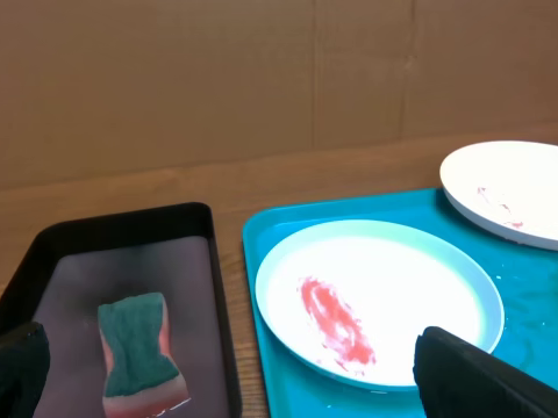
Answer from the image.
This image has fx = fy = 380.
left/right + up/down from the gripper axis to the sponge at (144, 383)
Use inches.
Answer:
2.2in to the left and 5.3in down.
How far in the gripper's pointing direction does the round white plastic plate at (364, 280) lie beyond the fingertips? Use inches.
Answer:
~8.0in.
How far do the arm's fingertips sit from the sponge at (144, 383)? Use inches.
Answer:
~6.9in.
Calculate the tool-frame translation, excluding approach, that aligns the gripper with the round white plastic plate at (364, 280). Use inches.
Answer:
4.6in to the right and 5.2in down.
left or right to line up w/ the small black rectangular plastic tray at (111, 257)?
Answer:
Left.
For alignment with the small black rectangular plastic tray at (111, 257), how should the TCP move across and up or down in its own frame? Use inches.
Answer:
5.3in to the left and 6.2in down.
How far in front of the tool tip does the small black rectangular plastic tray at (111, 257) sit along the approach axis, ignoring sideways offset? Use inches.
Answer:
~10.9in.
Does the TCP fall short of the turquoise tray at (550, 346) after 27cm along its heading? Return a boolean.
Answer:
False
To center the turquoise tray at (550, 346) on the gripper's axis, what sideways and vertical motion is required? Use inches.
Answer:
8.9in to the right and 5.2in down.
